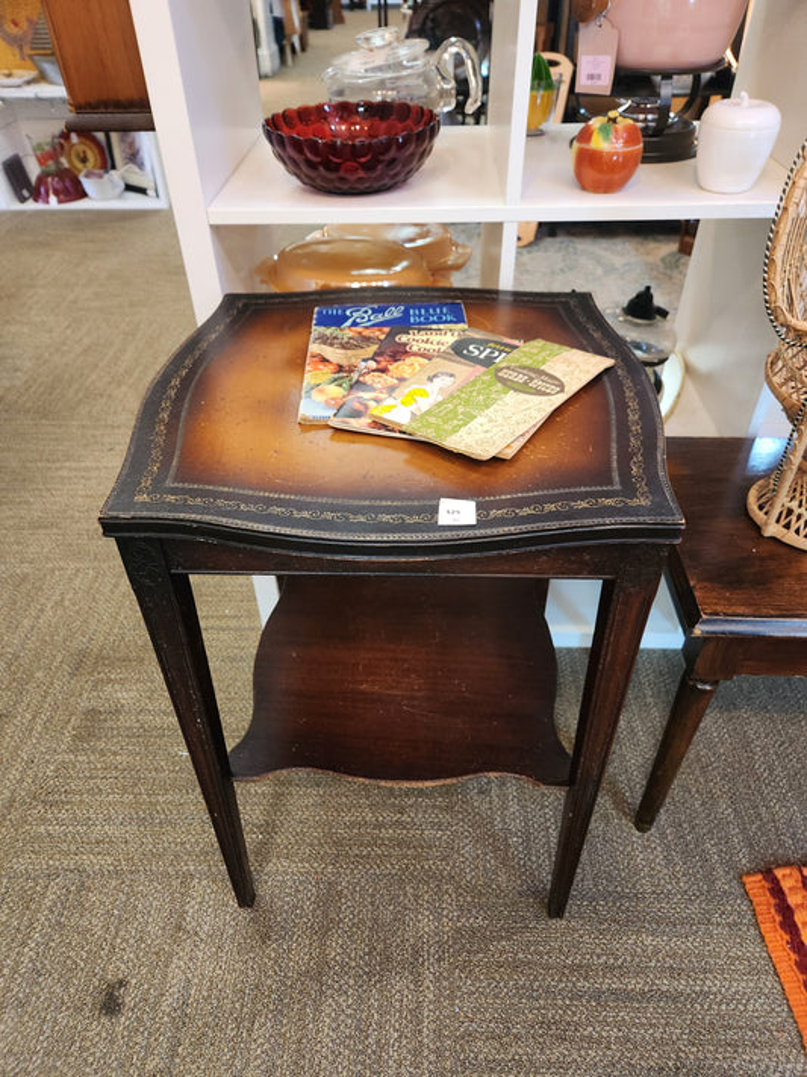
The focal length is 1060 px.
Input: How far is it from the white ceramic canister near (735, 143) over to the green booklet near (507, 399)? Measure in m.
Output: 0.47
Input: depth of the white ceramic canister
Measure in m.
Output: 1.24
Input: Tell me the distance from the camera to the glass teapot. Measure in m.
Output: 1.43
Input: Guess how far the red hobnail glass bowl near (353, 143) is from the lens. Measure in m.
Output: 1.24
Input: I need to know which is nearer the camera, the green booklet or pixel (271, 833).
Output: green booklet
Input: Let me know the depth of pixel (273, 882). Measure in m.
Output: 1.40
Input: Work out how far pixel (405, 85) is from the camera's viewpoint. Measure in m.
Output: 1.43
